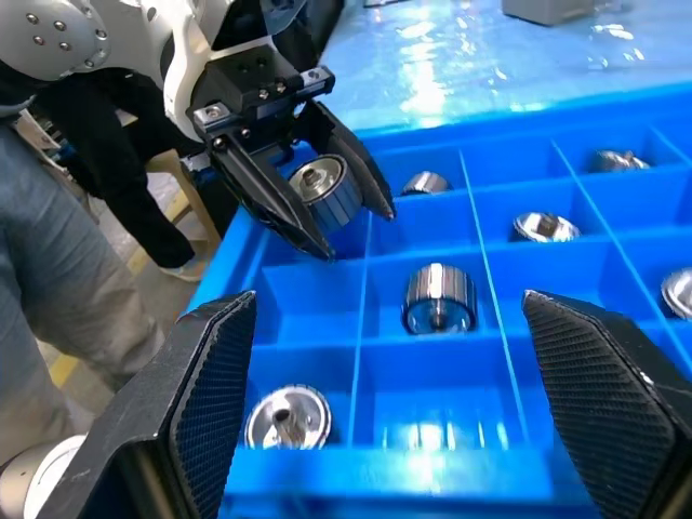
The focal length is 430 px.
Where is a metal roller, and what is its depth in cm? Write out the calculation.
Location: (440, 303)
Endpoints: (404, 298), (476, 298)
Apparent span = 476 − 404 = 72 px
Actual span ≈ 3.1 cm
Distance = focal length × actual span / apparent span = 430 × 3.1 / 72 = 18.5 cm
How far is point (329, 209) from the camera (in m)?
0.193
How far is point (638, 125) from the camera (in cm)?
23.6
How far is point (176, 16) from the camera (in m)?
0.178
